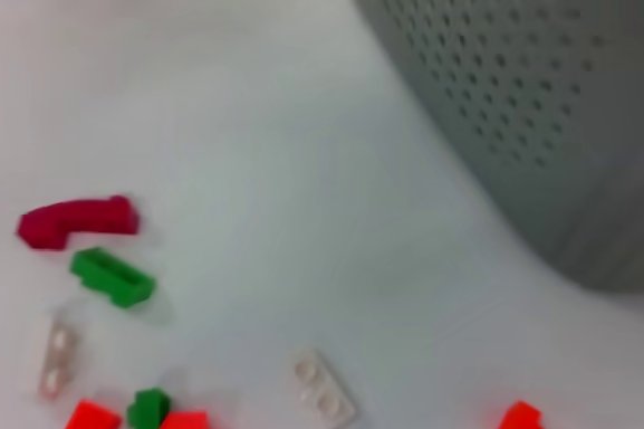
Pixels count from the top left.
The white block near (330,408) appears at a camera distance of 264 mm.
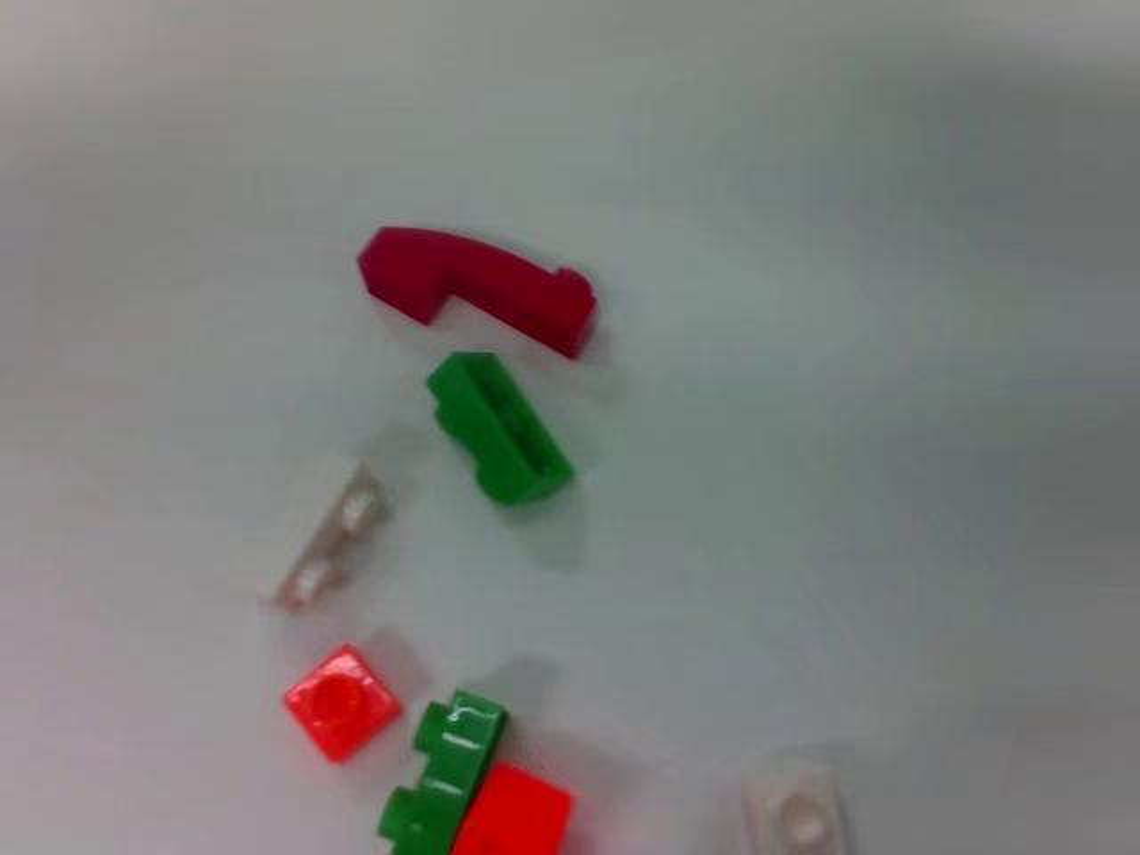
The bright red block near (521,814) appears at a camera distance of 188 mm.
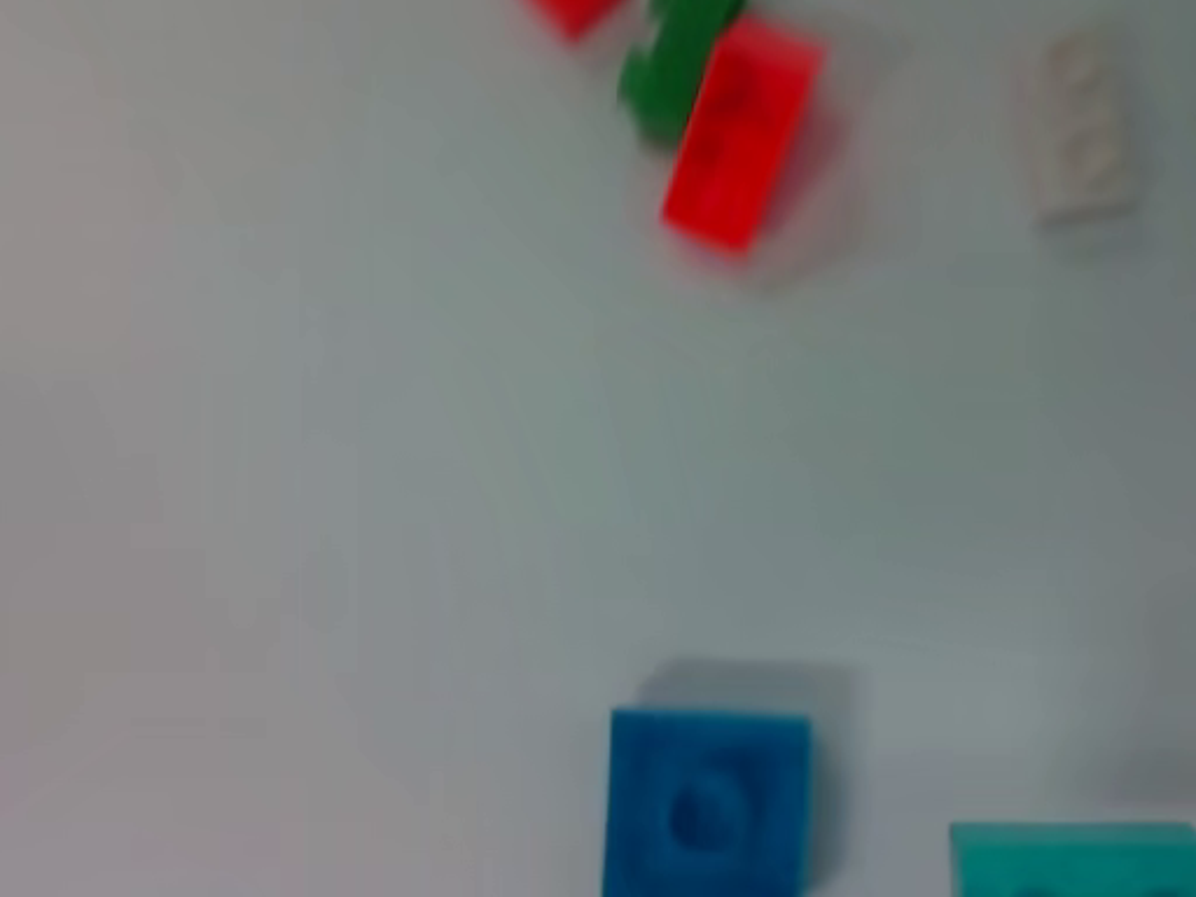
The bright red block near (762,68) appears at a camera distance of 230 mm.
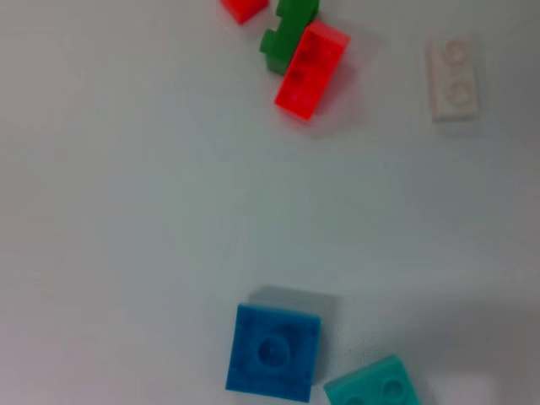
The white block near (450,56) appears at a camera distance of 207 mm.
